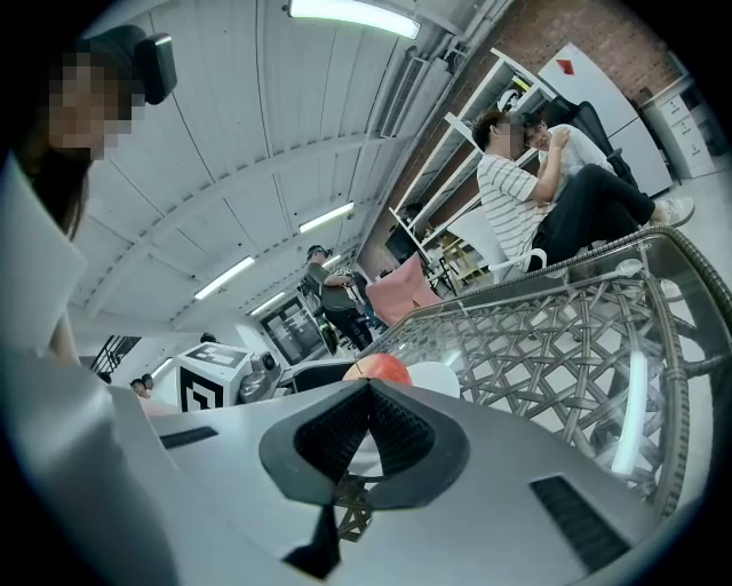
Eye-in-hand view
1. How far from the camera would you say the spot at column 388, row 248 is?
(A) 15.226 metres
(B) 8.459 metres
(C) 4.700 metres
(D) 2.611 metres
(C)
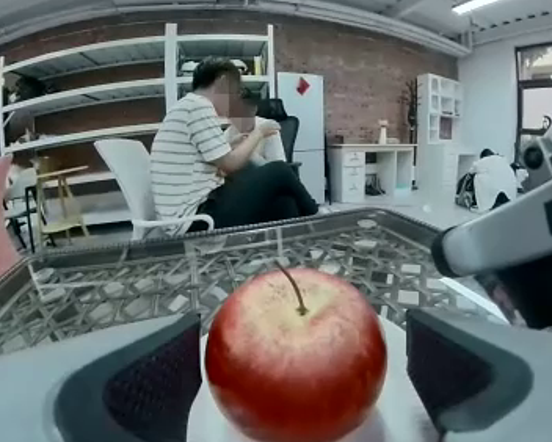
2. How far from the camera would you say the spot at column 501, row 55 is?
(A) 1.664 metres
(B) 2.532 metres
(B)
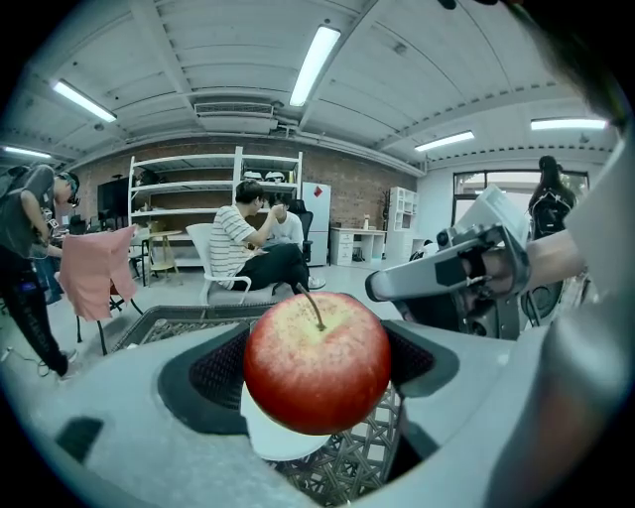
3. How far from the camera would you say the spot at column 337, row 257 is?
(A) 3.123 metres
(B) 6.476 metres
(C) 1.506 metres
(A)
